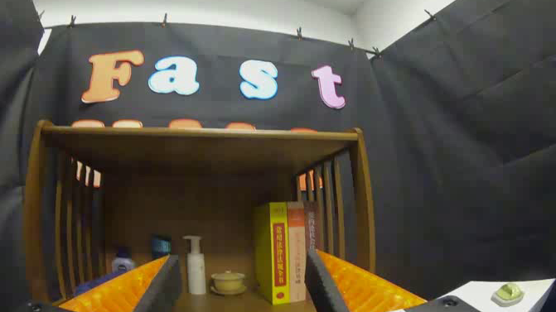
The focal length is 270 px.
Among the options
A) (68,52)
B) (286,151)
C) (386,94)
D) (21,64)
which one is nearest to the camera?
(286,151)

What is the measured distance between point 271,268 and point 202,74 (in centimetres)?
115.5

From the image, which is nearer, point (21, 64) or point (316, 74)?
point (21, 64)

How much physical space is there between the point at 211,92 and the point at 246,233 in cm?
86.1

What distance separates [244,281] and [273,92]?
3.563 ft

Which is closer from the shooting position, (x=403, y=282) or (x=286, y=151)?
(x=286, y=151)

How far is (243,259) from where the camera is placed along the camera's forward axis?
71.8 cm

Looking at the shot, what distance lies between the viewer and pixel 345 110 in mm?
1550

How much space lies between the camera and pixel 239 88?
1.353m

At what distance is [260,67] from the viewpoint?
4.811 feet

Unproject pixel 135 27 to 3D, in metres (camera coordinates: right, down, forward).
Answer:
(-0.854, -0.918, 1.324)

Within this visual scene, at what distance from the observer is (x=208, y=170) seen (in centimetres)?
70.0

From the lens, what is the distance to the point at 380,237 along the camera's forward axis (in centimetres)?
131.5

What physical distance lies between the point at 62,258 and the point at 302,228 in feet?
1.745

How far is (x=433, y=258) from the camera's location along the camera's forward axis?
4.005 ft

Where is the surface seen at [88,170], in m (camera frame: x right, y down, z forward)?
(-0.489, 0.045, 0.579)

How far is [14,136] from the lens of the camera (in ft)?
2.593
